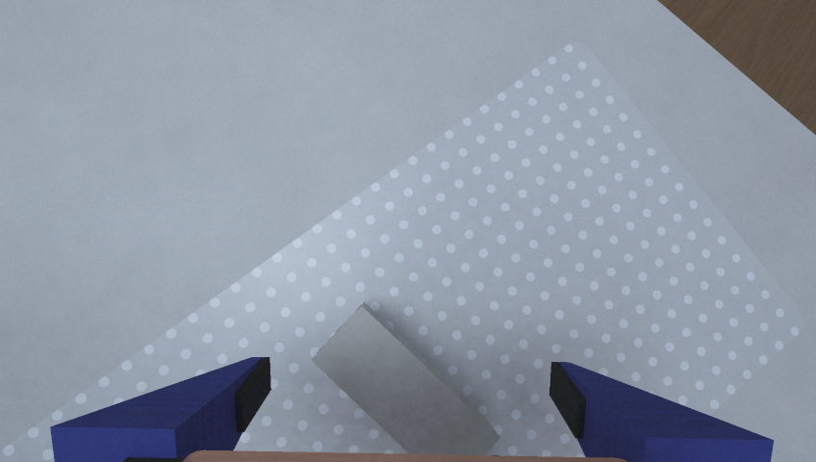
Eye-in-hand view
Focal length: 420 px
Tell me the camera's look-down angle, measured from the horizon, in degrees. 82°.
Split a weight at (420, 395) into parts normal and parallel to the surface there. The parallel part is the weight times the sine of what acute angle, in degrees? 0°.
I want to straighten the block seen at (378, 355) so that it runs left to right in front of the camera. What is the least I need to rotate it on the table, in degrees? 43°.
